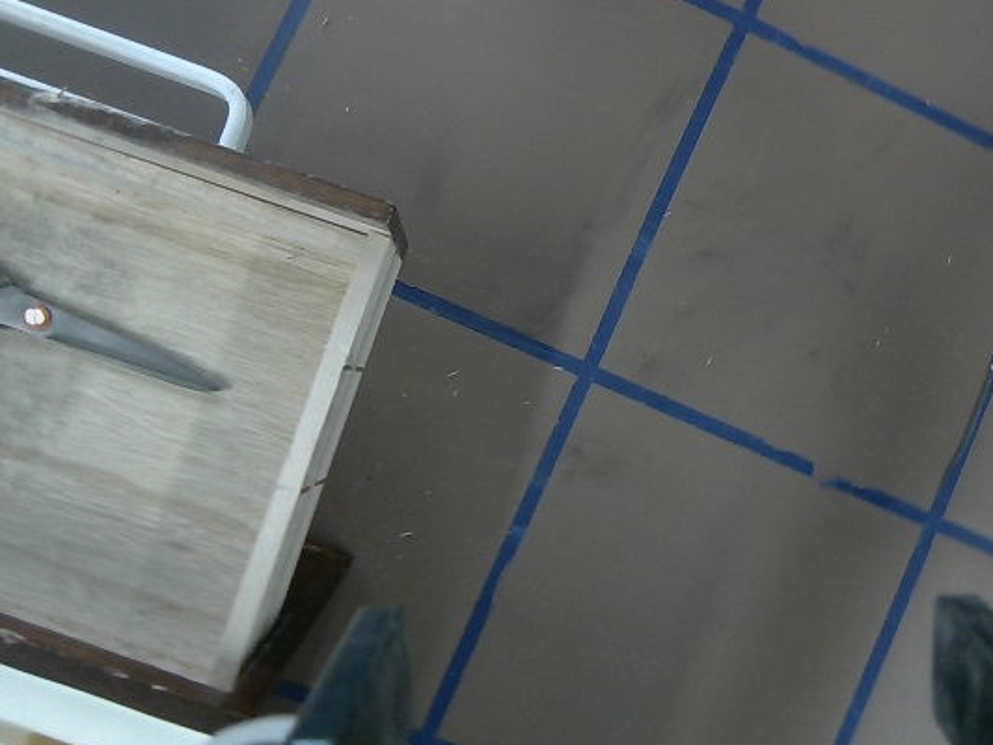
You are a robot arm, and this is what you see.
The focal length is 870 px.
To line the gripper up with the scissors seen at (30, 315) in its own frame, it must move 0.034 m up.
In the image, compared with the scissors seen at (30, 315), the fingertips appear lower.
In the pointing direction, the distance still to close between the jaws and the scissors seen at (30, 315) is 0.207 m.
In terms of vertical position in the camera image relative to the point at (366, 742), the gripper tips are further up.
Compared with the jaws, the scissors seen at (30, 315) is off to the left.
